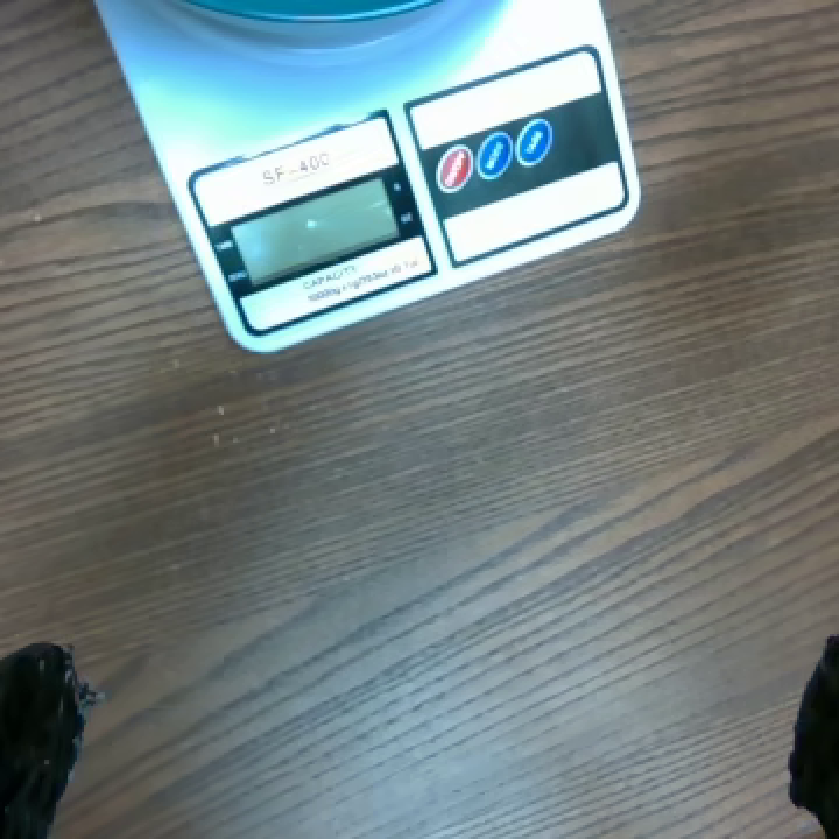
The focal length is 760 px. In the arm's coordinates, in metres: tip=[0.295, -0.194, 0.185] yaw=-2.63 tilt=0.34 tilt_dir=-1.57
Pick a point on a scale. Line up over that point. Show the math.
Scale: pixel (388, 136)
Spot straight below the gripper: (358, 429)
Offset right in the picture ~ 0.008 m
Offset up in the picture ~ 0.101 m
Picture right, in the arm's axes = (cos(yaw), sin(yaw)) = (cos(-2.63), sin(-2.63)) = (-0.872, -0.490)
Picture up, in the arm's axes = (-sin(yaw), cos(yaw)) = (0.490, -0.872)
Move = offset right * picture right + offset up * picture up = 0.008 * (-0.872, -0.490) + 0.101 * (0.490, -0.872) = (0.043, -0.092) m
Target = tip + move = (0.295, -0.194) + (0.043, -0.092) = (0.338, -0.286) m
Distance to move = sqrt(0.043**2 + (-0.092)**2) = 0.102 m
Lined up to begin with (within 0.02 m)? 0.102 >= 0.02, so no
